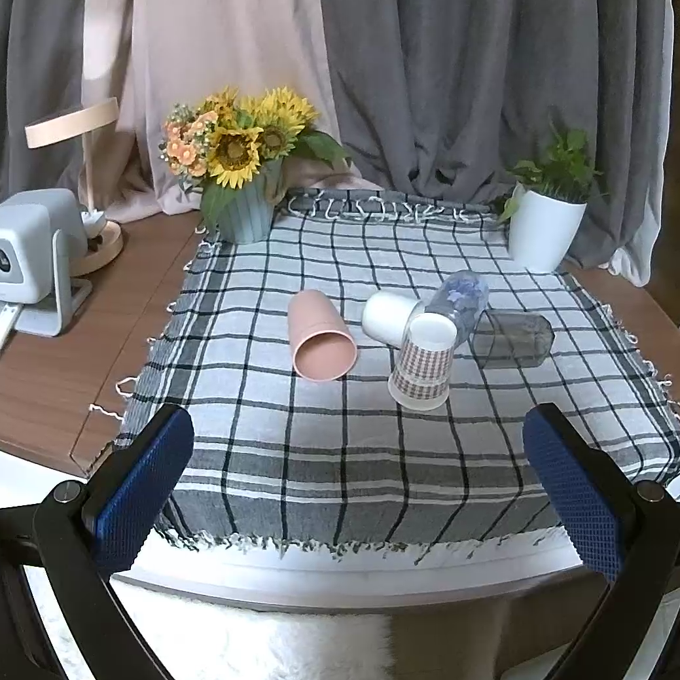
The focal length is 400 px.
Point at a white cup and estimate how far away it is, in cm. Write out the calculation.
Pixel: (389, 317)
Edge pixels: (375, 340), (397, 291)
Span in pixels = √((397 − 375)² + (340 − 291)²) = 54 px
Real span ≈ 6.7 cm
Distance from the camera = focal length × real span ÷ span in pixels = 400 × 6.7 ÷ 54 = 49.6 cm
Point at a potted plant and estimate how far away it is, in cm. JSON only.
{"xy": [550, 222], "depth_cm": 63.9}
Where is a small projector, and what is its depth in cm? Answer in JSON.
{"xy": [19, 254], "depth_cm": 37.4}
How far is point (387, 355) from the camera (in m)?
0.50
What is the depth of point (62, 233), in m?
0.44
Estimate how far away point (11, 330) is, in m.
0.46
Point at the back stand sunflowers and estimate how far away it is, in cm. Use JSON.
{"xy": [245, 143], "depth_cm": 53.1}
